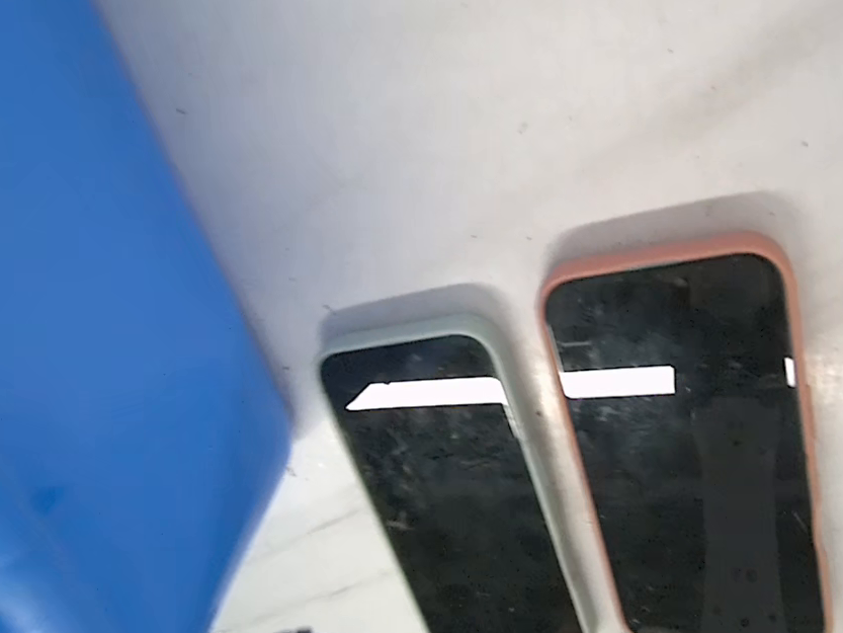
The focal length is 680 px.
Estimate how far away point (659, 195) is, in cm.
19.6
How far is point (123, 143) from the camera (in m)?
0.212
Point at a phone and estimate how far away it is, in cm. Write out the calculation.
Position in the image: (672, 327)
Endpoints: (583, 473), (811, 435)
Span in the image = sqrt((811 - 583)^2 + (473 - 435)^2) = 231 px
Physical span ≈ 7.3 cm
Depth = focal length * physical span / span in the image = 680 * 7.3 / 231 = 21.5 cm
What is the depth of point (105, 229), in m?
0.193
